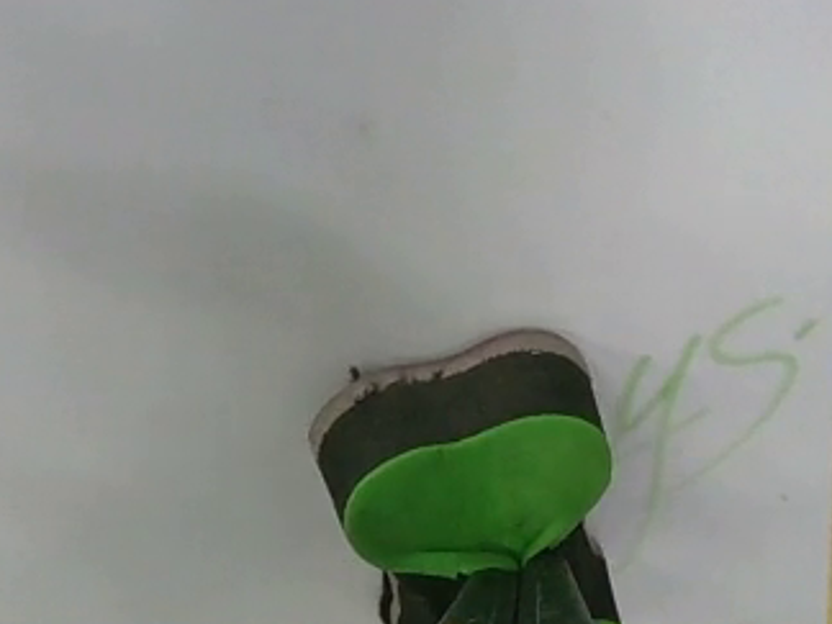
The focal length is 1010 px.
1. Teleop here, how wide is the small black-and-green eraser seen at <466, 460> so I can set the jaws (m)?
It measures about 0.036 m.
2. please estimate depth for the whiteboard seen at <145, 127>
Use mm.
It's roughly 102 mm from the lens.
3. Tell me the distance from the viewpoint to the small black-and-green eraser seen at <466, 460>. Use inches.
5.0 in, roughly.
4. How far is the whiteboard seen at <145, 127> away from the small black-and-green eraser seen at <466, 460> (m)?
roughly 0.052 m
